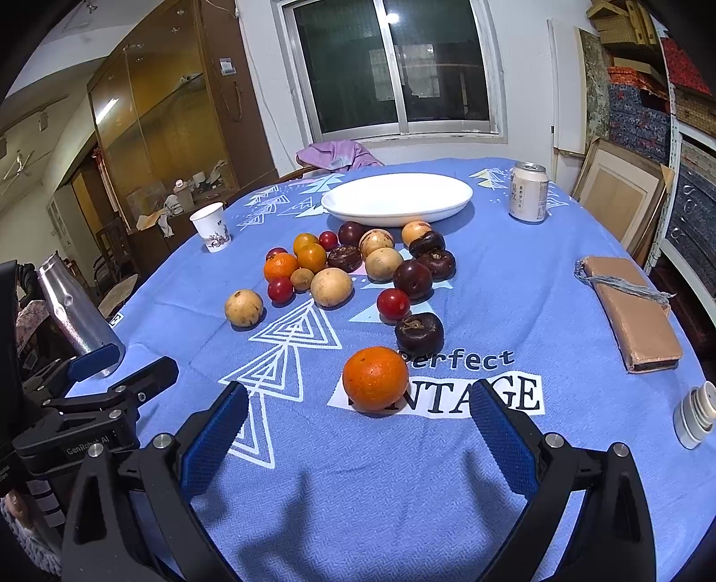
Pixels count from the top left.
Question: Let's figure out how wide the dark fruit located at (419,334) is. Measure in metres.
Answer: 0.040m.

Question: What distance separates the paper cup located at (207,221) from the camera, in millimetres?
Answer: 447mm.

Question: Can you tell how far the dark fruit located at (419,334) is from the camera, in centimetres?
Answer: 21.5cm.

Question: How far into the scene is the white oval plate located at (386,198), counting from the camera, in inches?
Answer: 19.4in.

